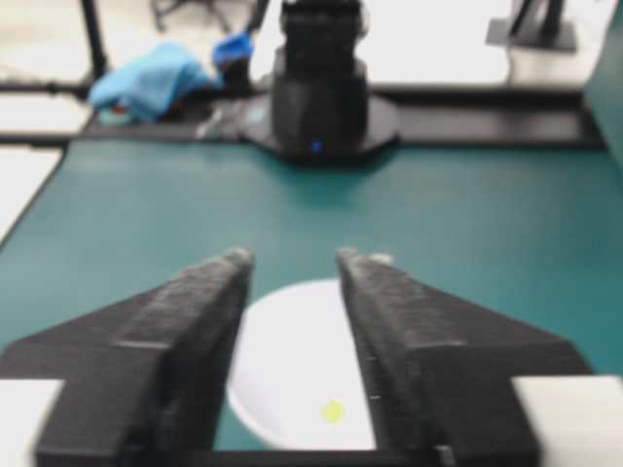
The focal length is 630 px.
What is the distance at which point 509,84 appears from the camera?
986 millimetres

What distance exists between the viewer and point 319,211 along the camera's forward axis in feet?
2.302

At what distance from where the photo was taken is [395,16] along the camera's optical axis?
1419mm

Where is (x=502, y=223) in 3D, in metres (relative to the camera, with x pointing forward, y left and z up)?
(0.689, -0.213, 0.021)

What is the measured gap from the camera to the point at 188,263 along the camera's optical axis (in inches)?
24.20

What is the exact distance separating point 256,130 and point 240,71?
0.210 metres

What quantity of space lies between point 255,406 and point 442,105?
2.216 ft

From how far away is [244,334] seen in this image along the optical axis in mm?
443

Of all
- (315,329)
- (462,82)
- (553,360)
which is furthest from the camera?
(462,82)

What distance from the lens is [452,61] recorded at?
115.7cm

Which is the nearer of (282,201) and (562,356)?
(562,356)

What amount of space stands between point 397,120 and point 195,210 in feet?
1.051

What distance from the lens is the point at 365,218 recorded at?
69.2 centimetres

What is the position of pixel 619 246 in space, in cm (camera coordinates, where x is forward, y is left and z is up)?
(65.4, -32.3, -0.4)

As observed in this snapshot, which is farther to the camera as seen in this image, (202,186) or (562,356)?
(202,186)

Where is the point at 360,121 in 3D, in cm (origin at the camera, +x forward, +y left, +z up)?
(80.4, -6.8, 15.5)

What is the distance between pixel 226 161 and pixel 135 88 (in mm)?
182

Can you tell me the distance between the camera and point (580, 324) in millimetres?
551

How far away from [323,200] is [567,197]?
28.5 centimetres

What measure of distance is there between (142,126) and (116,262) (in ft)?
1.012

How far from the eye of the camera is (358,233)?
0.665 metres

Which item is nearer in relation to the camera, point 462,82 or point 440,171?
point 440,171

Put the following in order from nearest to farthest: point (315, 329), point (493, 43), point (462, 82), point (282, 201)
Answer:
1. point (315, 329)
2. point (282, 201)
3. point (462, 82)
4. point (493, 43)
